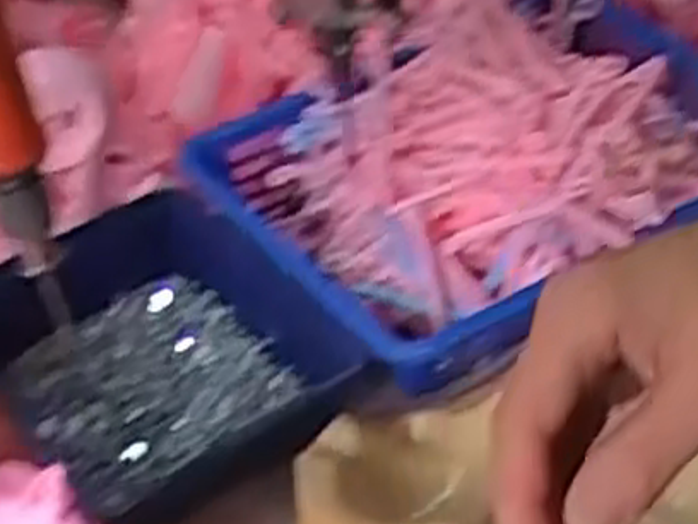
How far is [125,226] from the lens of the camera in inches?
24.57

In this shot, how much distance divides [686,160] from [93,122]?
29.8 cm

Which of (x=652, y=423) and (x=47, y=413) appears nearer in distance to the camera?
(x=652, y=423)

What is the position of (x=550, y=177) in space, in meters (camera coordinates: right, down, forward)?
(0.098, -0.041, 0.600)

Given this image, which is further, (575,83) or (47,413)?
(575,83)

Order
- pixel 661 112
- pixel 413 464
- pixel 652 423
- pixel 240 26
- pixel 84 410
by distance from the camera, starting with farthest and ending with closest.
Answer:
pixel 240 26
pixel 661 112
pixel 84 410
pixel 413 464
pixel 652 423

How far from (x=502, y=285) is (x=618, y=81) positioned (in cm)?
12.8

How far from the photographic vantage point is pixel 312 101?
67.2cm

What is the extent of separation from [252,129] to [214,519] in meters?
0.228

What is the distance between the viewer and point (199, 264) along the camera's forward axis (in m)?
0.635

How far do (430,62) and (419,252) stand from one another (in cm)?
10.9

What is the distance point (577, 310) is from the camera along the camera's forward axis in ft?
1.120

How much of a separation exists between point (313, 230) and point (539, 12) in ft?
0.639

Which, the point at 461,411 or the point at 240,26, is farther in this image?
the point at 240,26

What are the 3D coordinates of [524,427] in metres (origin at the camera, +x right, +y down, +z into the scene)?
(0.048, 0.045, 0.332)

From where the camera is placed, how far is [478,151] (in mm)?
613

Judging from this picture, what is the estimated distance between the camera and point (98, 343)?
0.607 metres

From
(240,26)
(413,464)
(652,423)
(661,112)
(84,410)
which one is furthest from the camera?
(240,26)

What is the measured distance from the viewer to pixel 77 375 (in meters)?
0.598

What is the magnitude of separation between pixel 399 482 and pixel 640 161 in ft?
0.702

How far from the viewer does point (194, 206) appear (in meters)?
0.649

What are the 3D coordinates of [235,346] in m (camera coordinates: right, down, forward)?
(-0.056, 0.042, 0.609)

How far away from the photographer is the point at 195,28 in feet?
2.523
